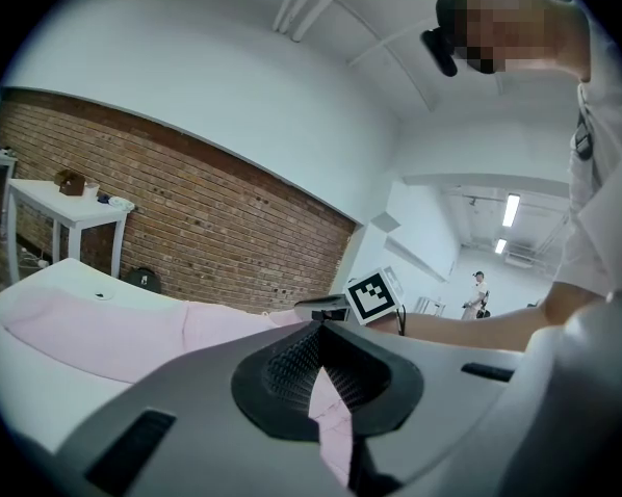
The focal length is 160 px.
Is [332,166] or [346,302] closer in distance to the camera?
[346,302]

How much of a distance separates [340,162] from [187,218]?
1429mm

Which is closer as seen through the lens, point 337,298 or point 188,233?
point 337,298

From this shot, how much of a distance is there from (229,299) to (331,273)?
113.2 cm

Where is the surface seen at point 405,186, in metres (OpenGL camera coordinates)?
(1.136, 0.756, -1.648)

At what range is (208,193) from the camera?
1.068 metres

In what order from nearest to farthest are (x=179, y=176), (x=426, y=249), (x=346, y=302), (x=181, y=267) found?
(x=346, y=302), (x=179, y=176), (x=181, y=267), (x=426, y=249)

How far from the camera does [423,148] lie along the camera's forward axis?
4.486 feet

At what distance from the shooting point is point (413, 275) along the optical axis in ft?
9.862

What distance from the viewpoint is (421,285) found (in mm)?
3419

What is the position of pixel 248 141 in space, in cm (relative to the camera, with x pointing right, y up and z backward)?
(-47.6, 78.9, -99.8)

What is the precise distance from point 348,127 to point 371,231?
1169 millimetres

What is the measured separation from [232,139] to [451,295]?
6.829 m

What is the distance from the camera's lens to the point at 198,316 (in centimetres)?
32.8

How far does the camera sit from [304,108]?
109.7 cm

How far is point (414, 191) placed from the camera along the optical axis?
217.7 cm

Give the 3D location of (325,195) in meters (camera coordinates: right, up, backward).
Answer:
(0.128, 0.492, -1.417)

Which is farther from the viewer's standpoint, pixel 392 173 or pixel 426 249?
pixel 426 249

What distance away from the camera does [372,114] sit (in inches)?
56.47

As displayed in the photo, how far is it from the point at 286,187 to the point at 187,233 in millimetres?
906

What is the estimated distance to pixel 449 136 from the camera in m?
1.102

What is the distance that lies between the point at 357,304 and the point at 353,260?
62.24 inches

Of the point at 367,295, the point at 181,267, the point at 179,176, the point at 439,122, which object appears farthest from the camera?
the point at 439,122
